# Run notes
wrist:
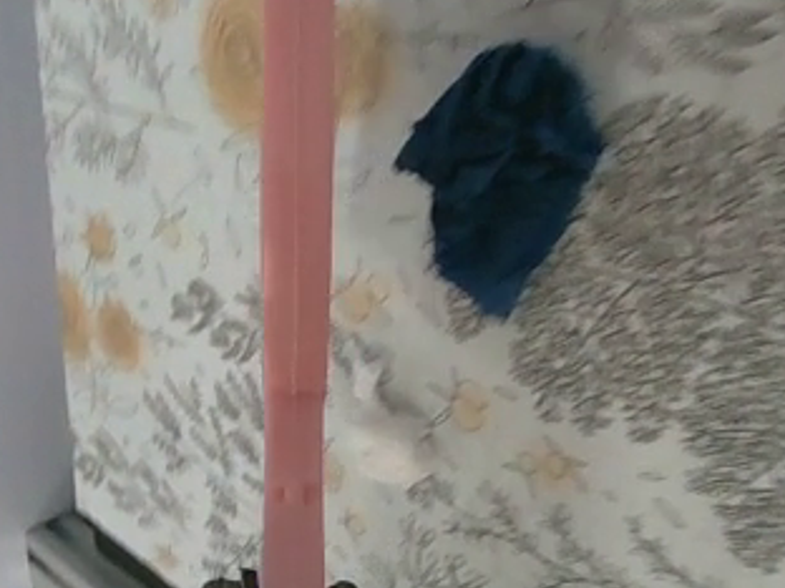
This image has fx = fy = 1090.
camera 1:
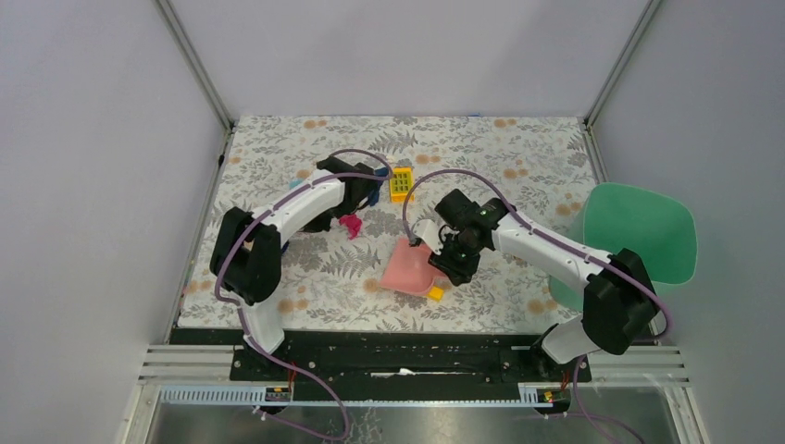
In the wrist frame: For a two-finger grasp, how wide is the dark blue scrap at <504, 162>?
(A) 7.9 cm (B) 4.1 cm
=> (B) 4.1 cm
